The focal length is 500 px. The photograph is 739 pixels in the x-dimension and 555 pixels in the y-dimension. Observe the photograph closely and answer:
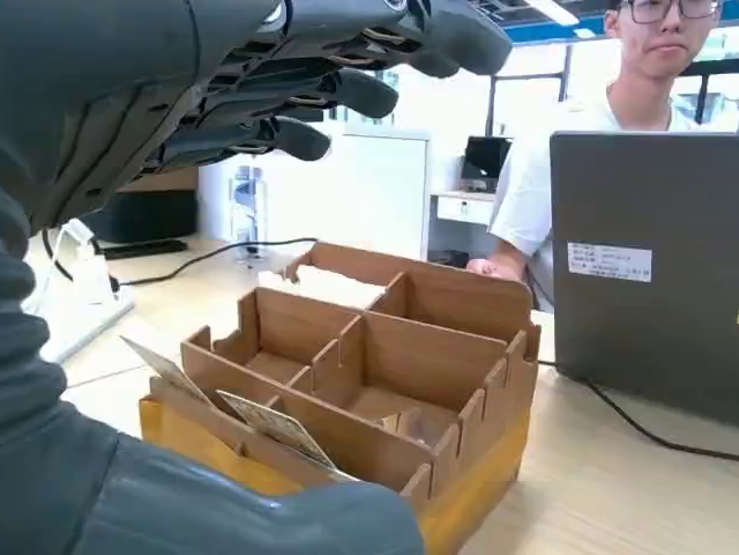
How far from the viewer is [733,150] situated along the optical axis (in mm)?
304

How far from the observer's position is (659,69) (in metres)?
0.753

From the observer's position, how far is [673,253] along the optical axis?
35.4cm

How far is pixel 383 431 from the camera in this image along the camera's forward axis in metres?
0.239

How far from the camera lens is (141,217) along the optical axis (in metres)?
1.063

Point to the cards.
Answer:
(268, 422)

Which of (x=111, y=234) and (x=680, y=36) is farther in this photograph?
(x=111, y=234)

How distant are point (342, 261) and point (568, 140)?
192mm

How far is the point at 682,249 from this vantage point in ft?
1.142

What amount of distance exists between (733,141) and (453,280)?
0.647 feet

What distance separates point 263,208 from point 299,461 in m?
0.781

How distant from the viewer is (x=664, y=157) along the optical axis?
1.078 ft

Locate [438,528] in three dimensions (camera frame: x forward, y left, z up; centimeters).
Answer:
(24.0, -3.4, -12.4)

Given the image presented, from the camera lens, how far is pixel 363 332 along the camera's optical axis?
325 mm

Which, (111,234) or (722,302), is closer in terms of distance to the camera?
(722,302)

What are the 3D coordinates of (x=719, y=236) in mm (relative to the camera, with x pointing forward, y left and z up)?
(330, -243, 28)

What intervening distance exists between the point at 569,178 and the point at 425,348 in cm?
18.3
